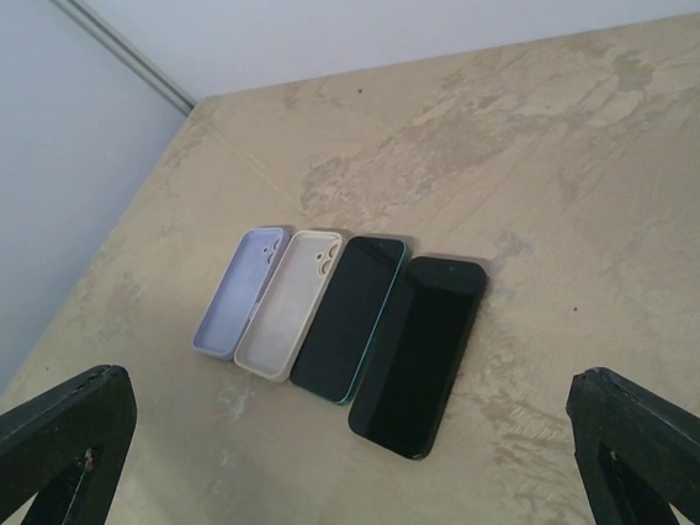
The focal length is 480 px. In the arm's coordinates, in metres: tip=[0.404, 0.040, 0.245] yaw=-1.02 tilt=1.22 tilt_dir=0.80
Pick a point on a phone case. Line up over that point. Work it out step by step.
Phone case: pixel (275, 334)
Where the gripper would land: below the picture
Offset right in the picture ≈ -0.240 m
Offset up in the picture ≈ 0.177 m
Picture right, in the arm's axes = (cos(yaw), sin(yaw)) = (cos(-1.02), sin(-1.02)) = (0.523, -0.852)
Picture up, in the arm's axes = (-sin(yaw), cos(yaw)) = (0.852, 0.523)
Move = offset right * picture right + offset up * picture up = -0.240 * (0.523, -0.852) + 0.177 * (0.852, 0.523) = (0.025, 0.297) m
Goal = tip + move = (0.404, 0.040) + (0.025, 0.297) = (0.429, 0.337) m
Length of the move = sqrt(0.025^2 + 0.297^2) = 0.298 m
Lined up before the move (within 0.02 m)? 0.298 >= 0.02, so no
